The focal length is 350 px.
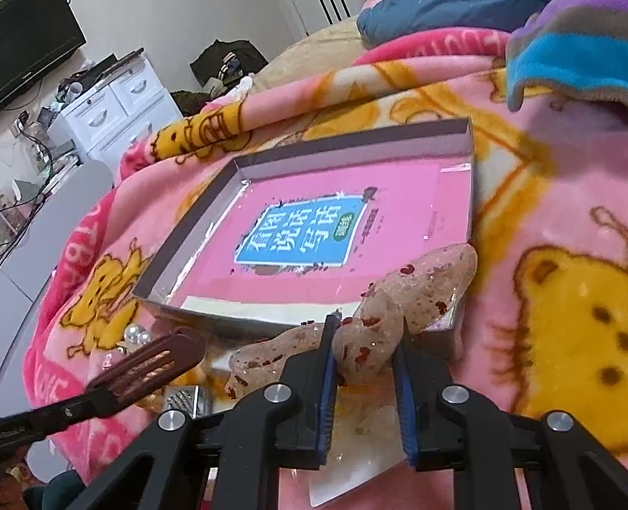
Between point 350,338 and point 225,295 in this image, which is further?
point 225,295

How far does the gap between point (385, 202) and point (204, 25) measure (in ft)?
8.437

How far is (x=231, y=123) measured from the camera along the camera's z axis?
0.532 m

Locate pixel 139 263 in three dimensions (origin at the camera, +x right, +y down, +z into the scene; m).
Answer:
(-0.255, 0.013, 0.456)

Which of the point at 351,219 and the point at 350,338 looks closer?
the point at 350,338

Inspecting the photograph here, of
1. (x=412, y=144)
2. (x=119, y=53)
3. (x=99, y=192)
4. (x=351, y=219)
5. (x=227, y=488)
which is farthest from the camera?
(x=119, y=53)

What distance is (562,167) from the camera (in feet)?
0.775

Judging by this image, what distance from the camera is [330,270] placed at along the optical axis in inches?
10.99

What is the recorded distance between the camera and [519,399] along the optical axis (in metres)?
0.148

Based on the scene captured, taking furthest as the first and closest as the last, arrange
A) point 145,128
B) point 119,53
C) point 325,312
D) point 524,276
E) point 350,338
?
point 119,53 → point 145,128 → point 325,312 → point 524,276 → point 350,338

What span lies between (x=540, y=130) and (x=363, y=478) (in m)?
0.341

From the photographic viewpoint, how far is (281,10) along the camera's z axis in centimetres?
282.6

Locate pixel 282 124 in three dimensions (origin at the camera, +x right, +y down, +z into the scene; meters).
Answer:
(-0.055, -0.212, 0.537)

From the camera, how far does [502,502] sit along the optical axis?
4.0 centimetres

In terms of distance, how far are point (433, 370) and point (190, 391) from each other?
0.202 m

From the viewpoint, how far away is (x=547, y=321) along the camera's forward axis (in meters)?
0.169

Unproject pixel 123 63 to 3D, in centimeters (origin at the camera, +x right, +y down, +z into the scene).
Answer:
(-93.0, -86.5, 126.1)

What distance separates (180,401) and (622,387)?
0.919ft

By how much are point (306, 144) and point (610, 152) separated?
12.72 inches

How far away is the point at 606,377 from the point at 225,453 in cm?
18.3

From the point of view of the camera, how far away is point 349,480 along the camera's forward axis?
0.484ft

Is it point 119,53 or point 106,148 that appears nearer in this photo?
point 106,148

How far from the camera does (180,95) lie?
1.587 metres
